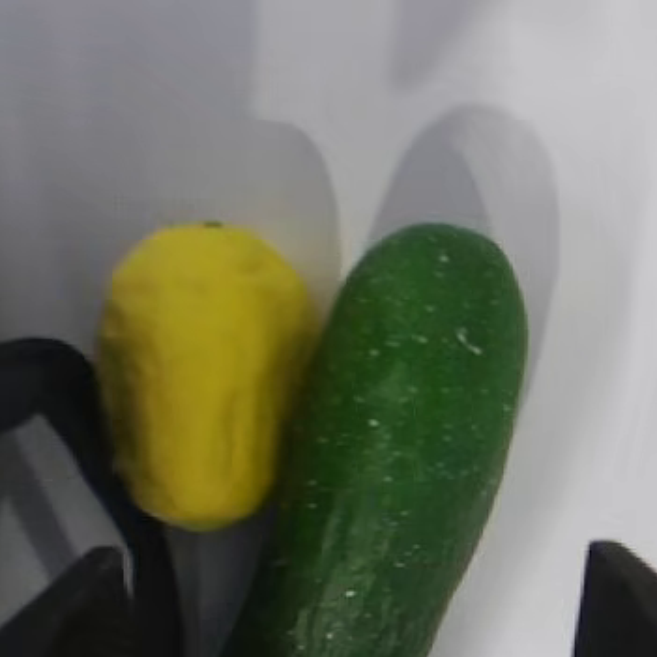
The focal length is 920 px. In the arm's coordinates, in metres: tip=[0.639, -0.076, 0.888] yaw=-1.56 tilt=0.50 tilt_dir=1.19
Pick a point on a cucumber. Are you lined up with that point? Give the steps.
Cucumber: pixel (403, 422)
Where the gripper would land: (507, 461)
Error right in the picture ~ -0.018 m
Error up in the picture ~ 0.009 m
Picture right, in the arm's axes = (cos(yaw), sin(yaw)) = (cos(-1.56), sin(-1.56)) = (0.011, -1.000)
Picture up, in the arm's axes = (-sin(yaw), cos(yaw)) = (1.000, 0.011)
Move = error right * picture right + error up * picture up = -0.018 * (0.011, -1.000) + 0.009 * (1.000, 0.011) = (0.009, 0.018) m
Target = tip + move = (0.639, -0.076) + (0.009, 0.018) = (0.648, -0.058) m
Distance to move = sqrt(0.009**2 + 0.018**2) = 0.02012 m
Lined up (within 0.02 m)? 0.02012 >= 0.02, so no
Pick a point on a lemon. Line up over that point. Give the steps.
Lemon: pixel (208, 332)
Where the gripper would land: (507, 461)
Error right in the picture ~ -0.063 m
Error up in the picture ~ 0.025 m
Picture right, in the arm's axes = (cos(yaw), sin(yaw)) = (cos(-1.56), sin(-1.56)) = (0.011, -1.000)
Picture up, in the arm's axes = (-sin(yaw), cos(yaw)) = (1.000, 0.011)
Move = error right * picture right + error up * picture up = -0.063 * (0.011, -1.000) + 0.025 * (1.000, 0.011) = (0.024, 0.063) m
Target = tip + move = (0.639, -0.076) + (0.024, 0.063) = (0.663, -0.013) m
Distance to move = sqrt(0.024**2 + 0.063**2) = 0.067 m
Lined up to begin with (within 0.02 m)? 0.067 >= 0.02, so no
